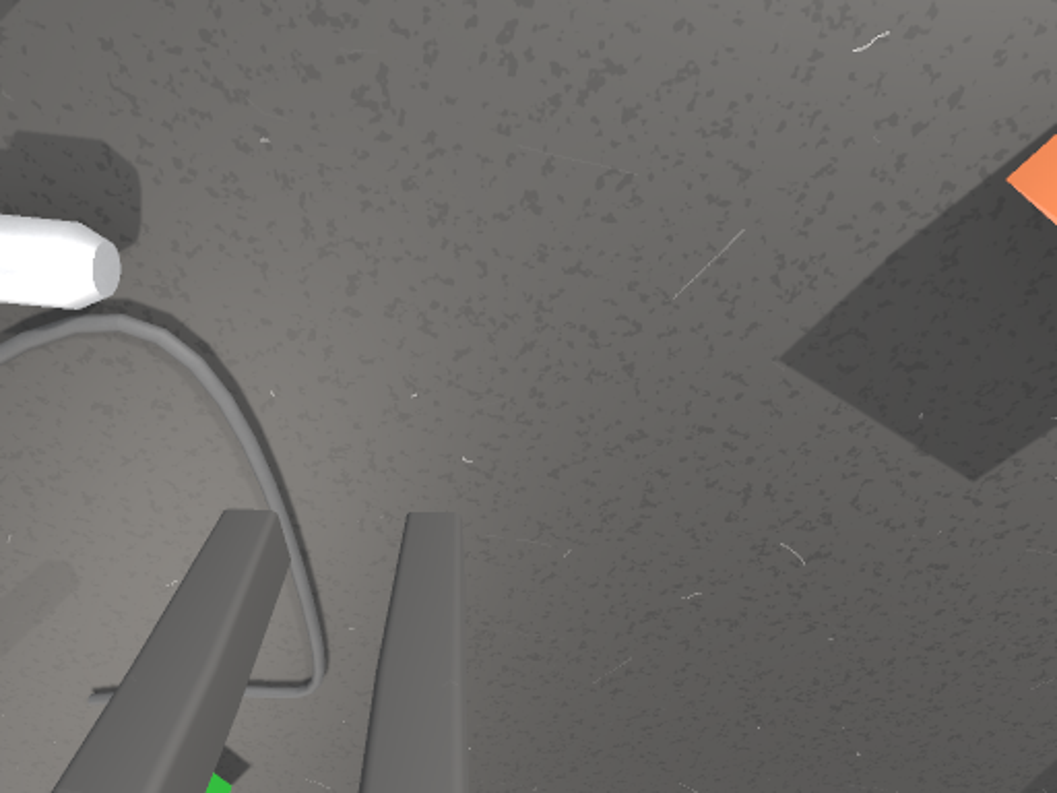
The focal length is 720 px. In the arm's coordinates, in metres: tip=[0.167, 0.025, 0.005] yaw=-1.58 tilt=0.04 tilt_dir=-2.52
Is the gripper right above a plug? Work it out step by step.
Plug: pixel (54, 263)
Going straight down, the gripper lands at: (426, 202)
Gap right in the picture: about -0.084 m
Gap up in the picture: about -0.006 m
Picture right, in the arm's axes = (cos(yaw), sin(yaw)) = (cos(-1.58), sin(-1.58)) = (-0.009, -1.000)
Picture up, in the arm's axes = (-sin(yaw), cos(yaw)) = (1.000, -0.009)
Move = gap right * picture right + gap up * picture up = -0.084 * (-0.009, -1.000) + (-0.006) * (1.000, -0.009) = (-0.005, 0.084) m
Target = tip + move = (0.167, 0.025) + (-0.005, 0.084) = (0.162, 0.109) m
Length of the move = sqrt((-0.005)^2 + 0.084^2) = 0.084 m
Lined up (within 0.02 m)? 0.084 >= 0.02, so no
